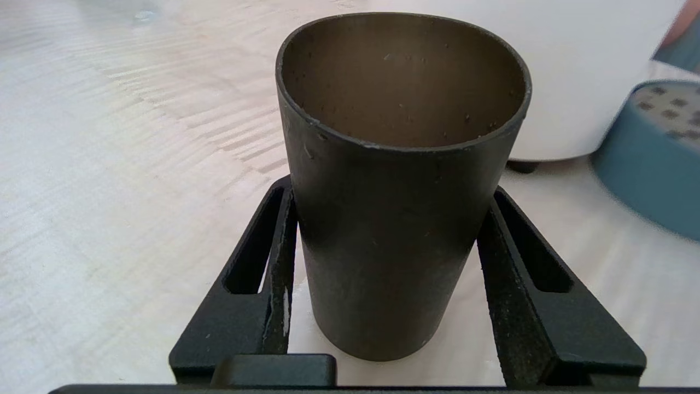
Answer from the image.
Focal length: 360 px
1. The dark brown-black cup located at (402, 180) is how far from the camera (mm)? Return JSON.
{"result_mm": 83}
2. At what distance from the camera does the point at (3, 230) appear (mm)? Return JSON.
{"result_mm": 217}
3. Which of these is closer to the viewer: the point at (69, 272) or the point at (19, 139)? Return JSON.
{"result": "point at (69, 272)"}
